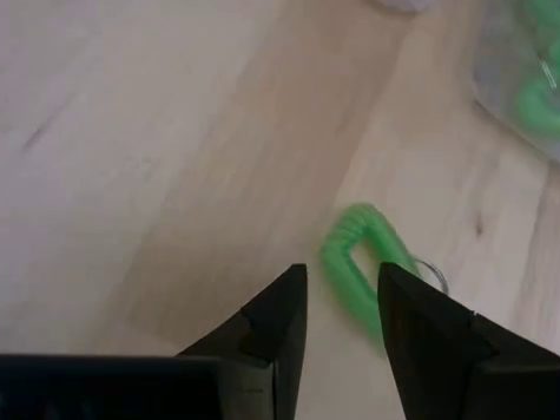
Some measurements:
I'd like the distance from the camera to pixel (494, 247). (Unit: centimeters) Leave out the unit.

15.9

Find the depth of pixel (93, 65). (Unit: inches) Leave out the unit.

4.4

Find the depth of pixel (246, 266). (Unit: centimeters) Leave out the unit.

11.8

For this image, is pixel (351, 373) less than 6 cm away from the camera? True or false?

False.

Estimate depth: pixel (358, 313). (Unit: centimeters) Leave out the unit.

12.3

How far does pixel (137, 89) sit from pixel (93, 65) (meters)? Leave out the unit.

0.013

